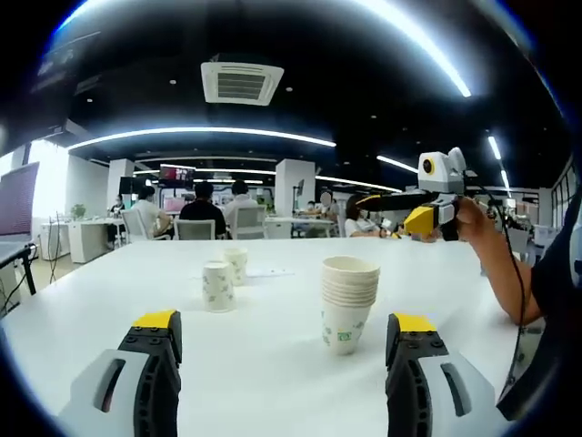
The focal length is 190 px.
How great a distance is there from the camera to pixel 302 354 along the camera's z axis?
0.215m

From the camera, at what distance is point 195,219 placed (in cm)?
200.0

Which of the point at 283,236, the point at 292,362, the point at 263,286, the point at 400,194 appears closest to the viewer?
the point at 292,362

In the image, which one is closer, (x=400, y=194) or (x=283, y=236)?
(x=400, y=194)

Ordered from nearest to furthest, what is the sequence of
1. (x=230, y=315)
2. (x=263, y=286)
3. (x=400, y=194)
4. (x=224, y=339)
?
(x=224, y=339) < (x=400, y=194) < (x=230, y=315) < (x=263, y=286)

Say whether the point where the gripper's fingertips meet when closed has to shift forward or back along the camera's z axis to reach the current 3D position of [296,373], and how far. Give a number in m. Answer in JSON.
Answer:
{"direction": "forward", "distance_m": 0.054}

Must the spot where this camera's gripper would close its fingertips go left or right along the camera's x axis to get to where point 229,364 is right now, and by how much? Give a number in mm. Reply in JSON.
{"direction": "left", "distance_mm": 69}

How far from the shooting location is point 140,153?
14.563 feet

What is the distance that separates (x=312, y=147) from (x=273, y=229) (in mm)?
2786

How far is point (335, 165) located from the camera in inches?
213.99

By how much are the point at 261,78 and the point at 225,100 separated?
2.494 ft

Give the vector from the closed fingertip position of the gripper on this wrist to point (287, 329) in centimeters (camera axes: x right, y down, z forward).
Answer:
(0.1, 10.7, 15.2)

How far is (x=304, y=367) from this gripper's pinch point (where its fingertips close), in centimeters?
13.5

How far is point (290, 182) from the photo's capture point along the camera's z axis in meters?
5.123

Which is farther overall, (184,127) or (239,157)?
(239,157)

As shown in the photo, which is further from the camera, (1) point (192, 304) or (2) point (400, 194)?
(1) point (192, 304)

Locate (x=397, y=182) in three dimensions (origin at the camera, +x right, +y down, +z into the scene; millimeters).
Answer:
(3225, -1379, 4940)

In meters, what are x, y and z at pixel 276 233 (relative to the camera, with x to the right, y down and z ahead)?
(-0.182, 0.066, 2.941)

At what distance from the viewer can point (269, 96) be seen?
2.174 meters

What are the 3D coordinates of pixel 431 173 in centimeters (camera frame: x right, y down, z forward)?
(22.4, -8.8, 23.3)

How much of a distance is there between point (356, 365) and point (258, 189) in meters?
5.814

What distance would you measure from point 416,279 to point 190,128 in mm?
4246

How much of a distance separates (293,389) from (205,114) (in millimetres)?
3802

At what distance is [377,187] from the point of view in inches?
203.76

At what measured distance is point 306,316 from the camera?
12.42 inches

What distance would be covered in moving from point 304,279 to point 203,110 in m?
3.460

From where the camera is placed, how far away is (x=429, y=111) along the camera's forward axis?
2.036 metres
